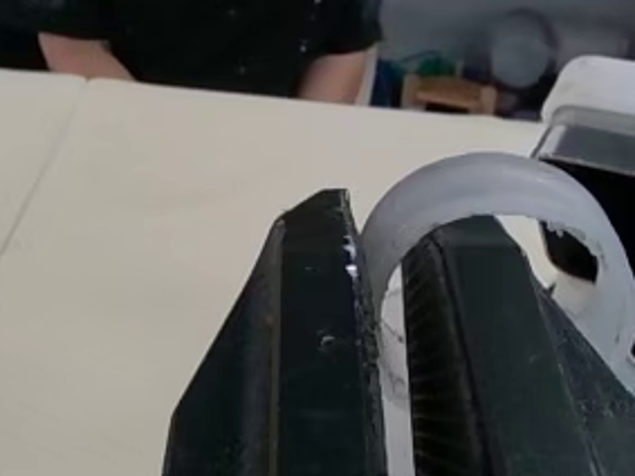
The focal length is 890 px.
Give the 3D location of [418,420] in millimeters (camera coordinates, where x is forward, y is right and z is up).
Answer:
(79, 9, -16)

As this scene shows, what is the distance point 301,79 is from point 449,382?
101.3cm

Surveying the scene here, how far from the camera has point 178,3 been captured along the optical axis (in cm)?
93.2

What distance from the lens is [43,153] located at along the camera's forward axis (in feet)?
1.905

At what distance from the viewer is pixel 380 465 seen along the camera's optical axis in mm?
63

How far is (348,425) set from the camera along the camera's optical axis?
64 millimetres

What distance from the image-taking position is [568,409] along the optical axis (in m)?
0.067

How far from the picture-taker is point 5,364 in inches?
16.31

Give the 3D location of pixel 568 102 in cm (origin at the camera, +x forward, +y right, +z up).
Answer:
(17.8, 5.0, 2.7)

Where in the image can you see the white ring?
(485, 185)

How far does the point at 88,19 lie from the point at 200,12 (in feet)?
0.395

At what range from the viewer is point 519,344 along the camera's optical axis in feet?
0.233

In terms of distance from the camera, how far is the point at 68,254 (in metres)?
0.493
